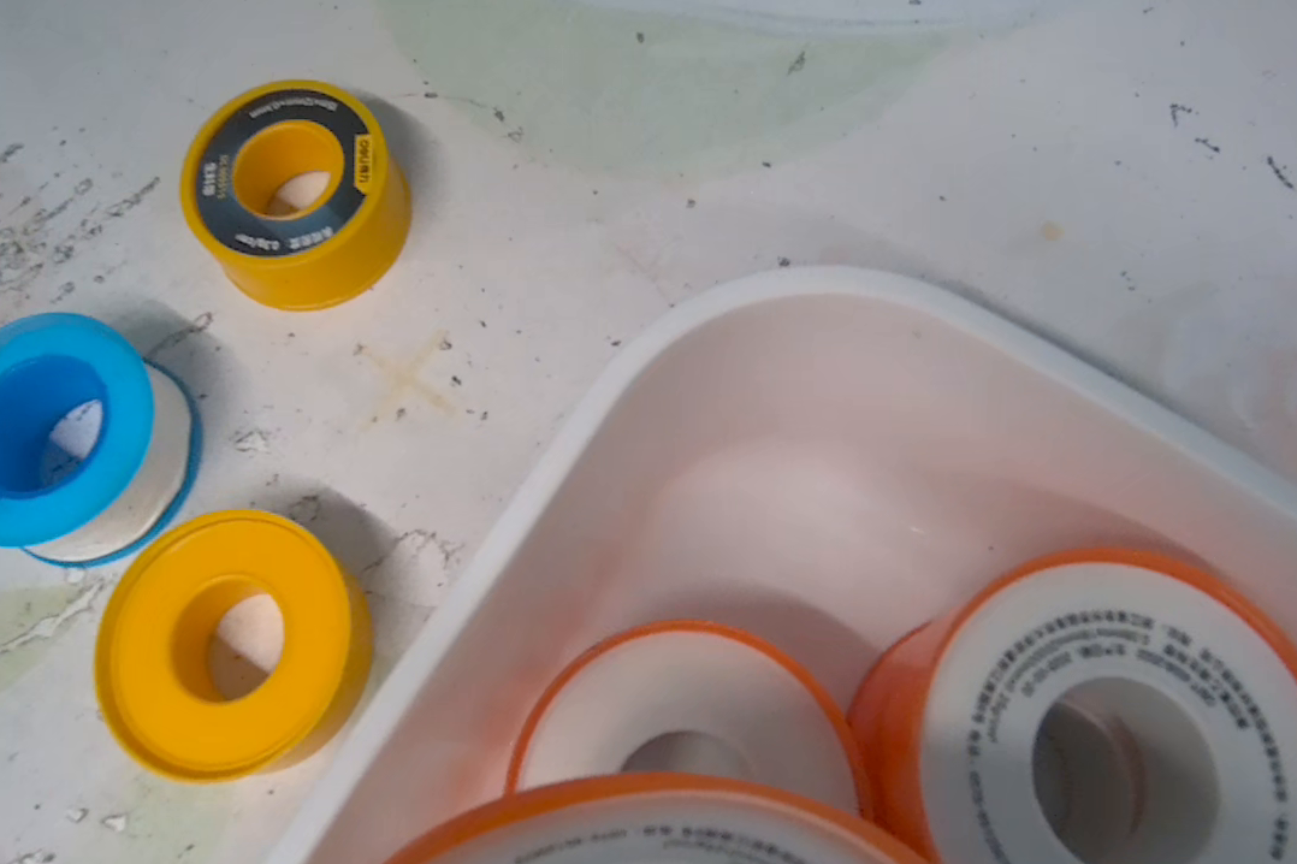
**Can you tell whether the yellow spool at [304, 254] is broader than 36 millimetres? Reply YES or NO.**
YES

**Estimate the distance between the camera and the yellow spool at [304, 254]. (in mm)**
roughly 207 millimetres

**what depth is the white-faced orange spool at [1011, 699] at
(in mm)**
roughly 139 millimetres

